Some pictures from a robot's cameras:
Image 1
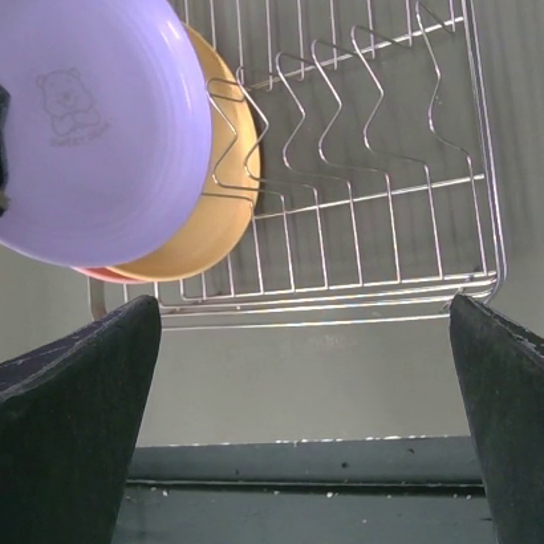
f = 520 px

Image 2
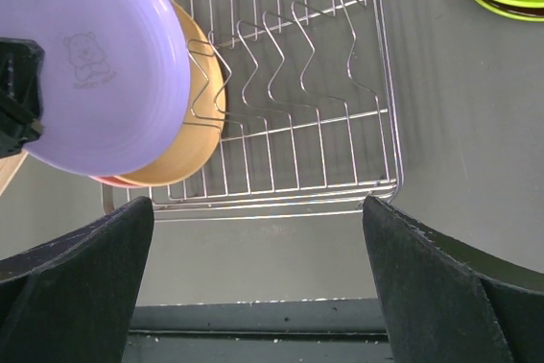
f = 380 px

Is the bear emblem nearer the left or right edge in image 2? left
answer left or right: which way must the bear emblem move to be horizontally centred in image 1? right
